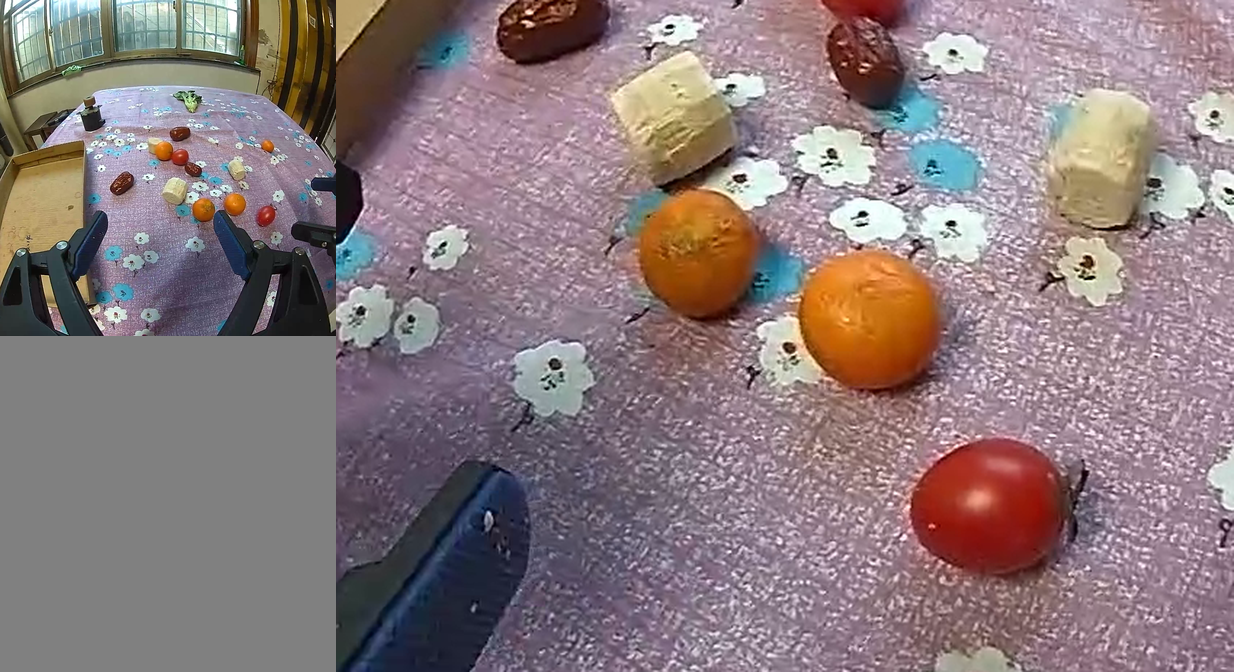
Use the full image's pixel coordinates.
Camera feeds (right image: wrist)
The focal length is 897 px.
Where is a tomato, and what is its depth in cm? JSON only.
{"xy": [989, 503], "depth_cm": 17.6}
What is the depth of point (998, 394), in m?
0.217
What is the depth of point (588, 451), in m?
0.215
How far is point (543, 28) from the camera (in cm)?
30.3
